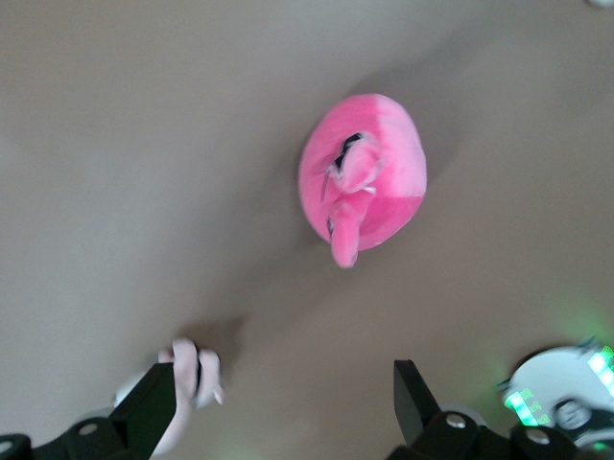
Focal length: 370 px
Okay, the spot at (82, 126) versus the pink toy at pixel (364, 182): which one's closer to the camera?
The pink toy at pixel (364, 182)
Judge whether the spot at (425, 51) lies more than 21 cm away from the camera.
Yes
Compare the spot at (87, 240) with the spot at (366, 159): which one is closer to the camera?
The spot at (366, 159)
How far does the camera sit from the spot at (161, 310) in cm?
64.9 cm
Guess how far the spot at (501, 356) is from the lens. (in cm)
67.0 cm
So how far away from us is the spot at (276, 397) in this picture in cm?
74.3 cm
